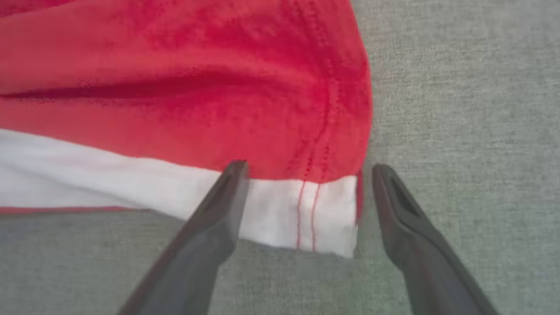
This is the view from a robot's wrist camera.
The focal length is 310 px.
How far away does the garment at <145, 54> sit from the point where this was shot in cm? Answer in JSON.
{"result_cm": 12.3}
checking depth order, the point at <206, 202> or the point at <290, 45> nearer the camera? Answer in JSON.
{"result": "point at <206, 202>"}
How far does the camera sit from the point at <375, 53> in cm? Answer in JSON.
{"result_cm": 11.8}
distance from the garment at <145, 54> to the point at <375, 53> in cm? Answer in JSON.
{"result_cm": 9.0}
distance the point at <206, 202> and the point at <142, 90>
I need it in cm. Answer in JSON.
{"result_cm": 6.2}
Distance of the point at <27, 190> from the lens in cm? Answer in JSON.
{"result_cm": 13.0}
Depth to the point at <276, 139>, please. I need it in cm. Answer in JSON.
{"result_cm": 11.4}
